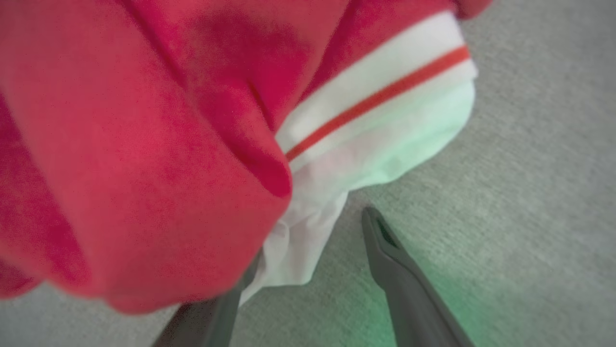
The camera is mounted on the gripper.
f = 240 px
Tell me the distance between pixel [557, 245] and pixel [523, 60]. In centimetres, please. -> 8.2 centimeters
How far from the camera would you say pixel [498, 267] is in centimetres? -> 8.9 centimeters
Please determine how far apart pixel [556, 197] and pixel [499, 95] are. In centimetres, please. -> 4.8 centimeters
Guess how far pixel [557, 245] is from the lens. In centimetres, please. -> 9.0 centimeters
I'd like the distance from the camera to pixel [499, 95]. In centimetres, please. -> 10.2 centimeters
Estimate how far pixel [498, 267] lies from pixel [537, 237] in the physical scene. In centimetres, please. -> 2.0 centimeters
